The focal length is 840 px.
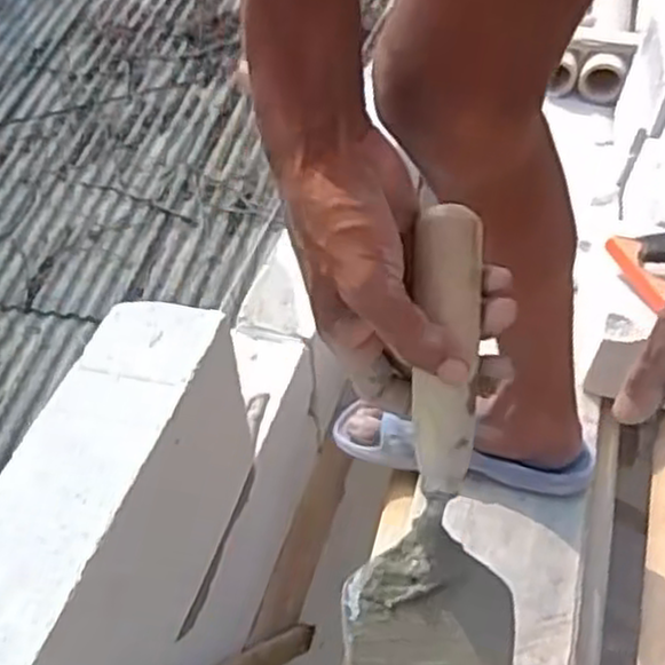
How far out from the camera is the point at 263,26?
370 mm

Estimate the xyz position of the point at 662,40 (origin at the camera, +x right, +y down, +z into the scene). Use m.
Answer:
(0.432, -0.380, 1.157)

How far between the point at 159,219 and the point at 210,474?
230.6 cm

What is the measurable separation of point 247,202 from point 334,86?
2.531 metres

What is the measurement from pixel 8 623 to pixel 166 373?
219mm

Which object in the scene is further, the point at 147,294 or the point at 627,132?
the point at 147,294

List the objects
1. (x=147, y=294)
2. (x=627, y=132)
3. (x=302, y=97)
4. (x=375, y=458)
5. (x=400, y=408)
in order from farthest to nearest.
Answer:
(x=147, y=294), (x=627, y=132), (x=375, y=458), (x=400, y=408), (x=302, y=97)

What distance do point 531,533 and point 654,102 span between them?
640 mm

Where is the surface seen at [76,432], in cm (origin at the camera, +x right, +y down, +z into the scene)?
(-18.4, 7.2, 59.7)

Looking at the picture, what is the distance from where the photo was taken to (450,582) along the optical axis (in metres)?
0.420

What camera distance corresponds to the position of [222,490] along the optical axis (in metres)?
0.736

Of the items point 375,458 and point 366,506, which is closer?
point 375,458

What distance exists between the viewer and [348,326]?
39.6cm

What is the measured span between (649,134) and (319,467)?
61.7 cm

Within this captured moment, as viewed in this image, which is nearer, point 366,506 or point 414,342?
point 414,342

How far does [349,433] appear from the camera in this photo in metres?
0.898

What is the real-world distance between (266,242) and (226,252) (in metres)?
0.145

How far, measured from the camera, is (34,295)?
273.6 centimetres

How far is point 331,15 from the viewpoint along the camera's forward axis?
14.91 inches

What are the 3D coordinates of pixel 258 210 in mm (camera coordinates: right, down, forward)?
(-249, -404, 2854)

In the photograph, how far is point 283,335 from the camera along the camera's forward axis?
916 millimetres

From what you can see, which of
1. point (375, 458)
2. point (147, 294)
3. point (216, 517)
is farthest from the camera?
point (147, 294)

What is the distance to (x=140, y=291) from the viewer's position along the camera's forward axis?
8.867ft
